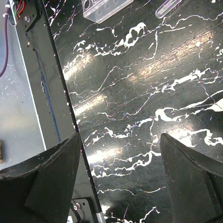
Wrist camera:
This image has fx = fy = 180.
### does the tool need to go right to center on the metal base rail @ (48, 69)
Nope

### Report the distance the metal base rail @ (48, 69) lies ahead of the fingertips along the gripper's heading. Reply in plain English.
25.8 centimetres or so.

